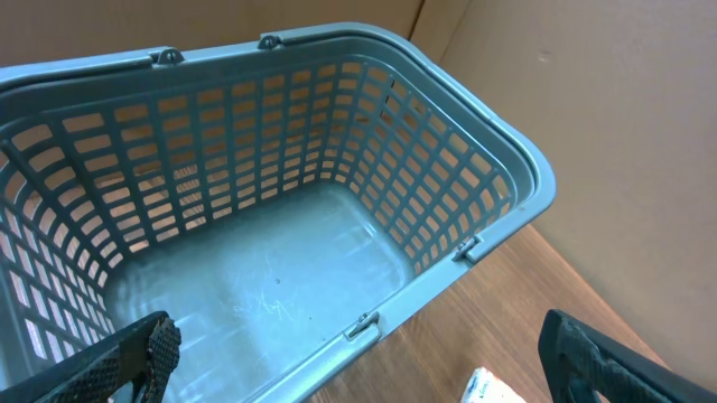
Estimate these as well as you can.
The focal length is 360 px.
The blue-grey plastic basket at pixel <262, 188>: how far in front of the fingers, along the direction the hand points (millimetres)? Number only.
399
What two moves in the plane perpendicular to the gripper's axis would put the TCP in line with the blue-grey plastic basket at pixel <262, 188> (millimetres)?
137 left; 136 down
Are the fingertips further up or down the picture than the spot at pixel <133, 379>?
up
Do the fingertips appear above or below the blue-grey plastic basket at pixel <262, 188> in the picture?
below
